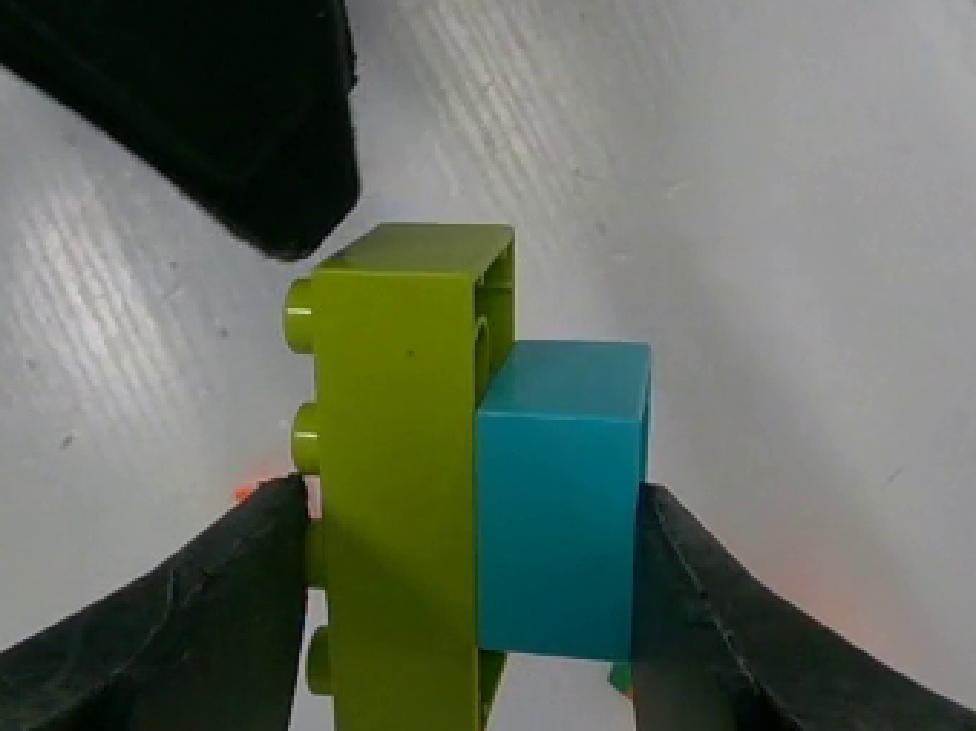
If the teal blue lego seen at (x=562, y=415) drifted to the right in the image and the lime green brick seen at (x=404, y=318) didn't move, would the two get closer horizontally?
No.
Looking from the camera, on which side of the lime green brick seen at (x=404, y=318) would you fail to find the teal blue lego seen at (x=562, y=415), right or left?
Left.
